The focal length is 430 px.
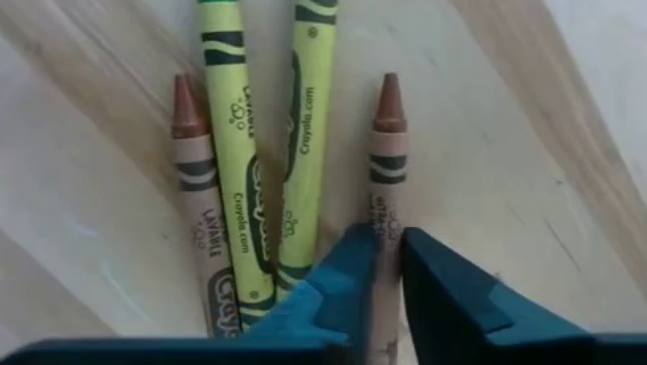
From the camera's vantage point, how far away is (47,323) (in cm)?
10.5

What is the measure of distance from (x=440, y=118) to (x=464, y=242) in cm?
3.3

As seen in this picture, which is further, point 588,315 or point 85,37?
point 588,315

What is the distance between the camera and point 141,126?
9.3cm

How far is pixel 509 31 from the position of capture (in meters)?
0.09

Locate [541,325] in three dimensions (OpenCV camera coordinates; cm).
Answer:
(3.1, 2.0, 6.0)

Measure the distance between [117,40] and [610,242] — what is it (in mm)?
129

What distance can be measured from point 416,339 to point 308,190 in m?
0.04

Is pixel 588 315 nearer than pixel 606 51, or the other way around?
pixel 606 51

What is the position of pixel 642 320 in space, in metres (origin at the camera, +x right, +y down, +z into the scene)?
(0.094, 0.041, 0.121)

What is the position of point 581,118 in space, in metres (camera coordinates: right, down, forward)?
(0.063, -0.016, 0.101)

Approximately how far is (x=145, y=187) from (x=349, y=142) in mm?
46

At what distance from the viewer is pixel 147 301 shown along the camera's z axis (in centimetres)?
10.6

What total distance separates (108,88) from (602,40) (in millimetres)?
110

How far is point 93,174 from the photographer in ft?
0.31

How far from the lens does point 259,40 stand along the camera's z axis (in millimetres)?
90

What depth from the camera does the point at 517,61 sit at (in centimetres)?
9.6

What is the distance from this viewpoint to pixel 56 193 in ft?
0.32

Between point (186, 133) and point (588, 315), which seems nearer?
point (186, 133)

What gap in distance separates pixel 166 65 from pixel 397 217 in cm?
5.9

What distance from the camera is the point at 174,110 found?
91 millimetres
